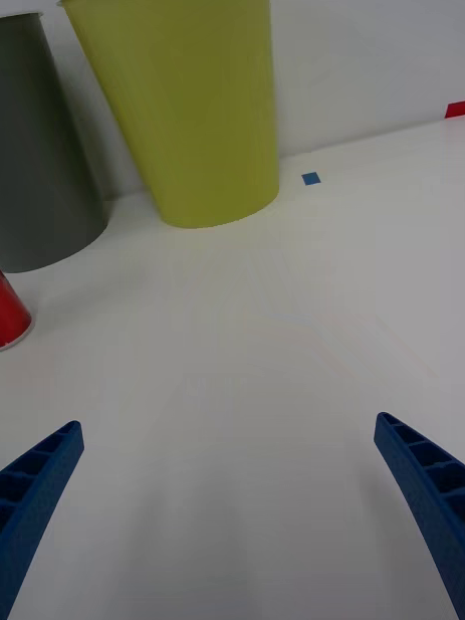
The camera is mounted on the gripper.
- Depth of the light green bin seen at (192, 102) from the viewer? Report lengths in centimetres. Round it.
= 37
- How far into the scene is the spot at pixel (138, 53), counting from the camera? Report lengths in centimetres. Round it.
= 34
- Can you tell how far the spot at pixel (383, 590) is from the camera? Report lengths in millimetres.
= 157
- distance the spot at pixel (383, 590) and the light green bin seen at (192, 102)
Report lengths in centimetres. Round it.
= 38
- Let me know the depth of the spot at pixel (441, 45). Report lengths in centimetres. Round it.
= 52
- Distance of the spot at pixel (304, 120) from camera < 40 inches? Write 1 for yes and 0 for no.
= 1
